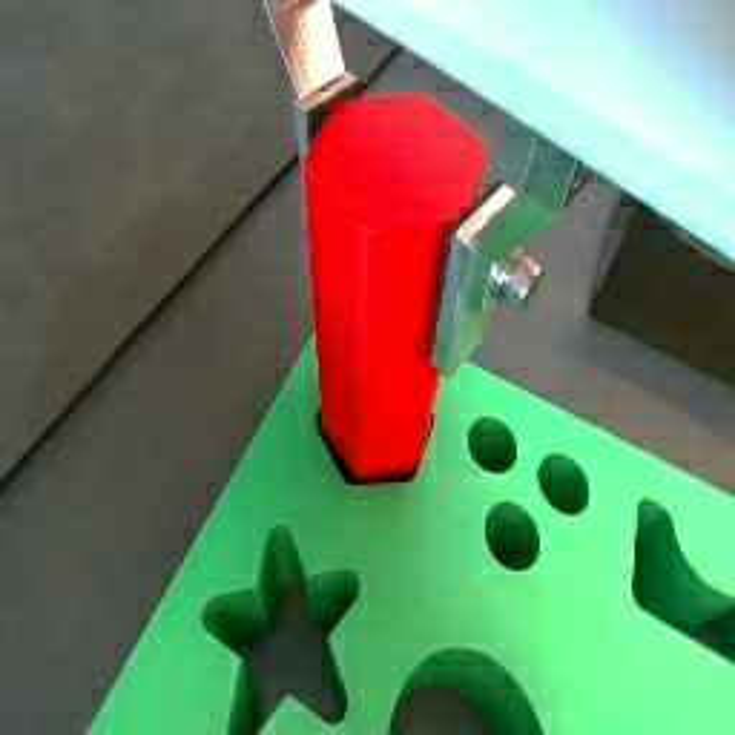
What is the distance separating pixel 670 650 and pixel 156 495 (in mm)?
233

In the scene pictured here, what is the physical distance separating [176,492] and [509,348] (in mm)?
211

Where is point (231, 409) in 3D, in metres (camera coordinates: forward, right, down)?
(0.262, -0.074, 0.017)

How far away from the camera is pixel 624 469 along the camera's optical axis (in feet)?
0.646

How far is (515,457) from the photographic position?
20.1 cm

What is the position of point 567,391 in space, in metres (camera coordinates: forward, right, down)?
(0.278, 0.129, 0.010)

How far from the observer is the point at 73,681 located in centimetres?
19.2

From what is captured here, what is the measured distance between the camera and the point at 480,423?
20.9 centimetres

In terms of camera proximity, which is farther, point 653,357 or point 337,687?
point 653,357

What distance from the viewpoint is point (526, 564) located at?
191 mm

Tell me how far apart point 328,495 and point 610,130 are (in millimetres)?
143

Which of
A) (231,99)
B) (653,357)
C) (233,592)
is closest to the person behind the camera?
(233,592)

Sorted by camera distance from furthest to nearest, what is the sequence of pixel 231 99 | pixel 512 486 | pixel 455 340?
pixel 231 99, pixel 512 486, pixel 455 340

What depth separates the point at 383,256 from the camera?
0.378 feet

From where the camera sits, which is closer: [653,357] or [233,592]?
[233,592]

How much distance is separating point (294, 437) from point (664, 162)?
15.7cm

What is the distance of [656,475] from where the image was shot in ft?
0.645

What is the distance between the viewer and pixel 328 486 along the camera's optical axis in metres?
0.187

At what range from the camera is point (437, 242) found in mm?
116

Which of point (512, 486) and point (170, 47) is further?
point (170, 47)

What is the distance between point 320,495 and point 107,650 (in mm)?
112

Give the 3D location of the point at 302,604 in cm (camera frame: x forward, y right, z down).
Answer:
(20.8, -2.6, 8.1)
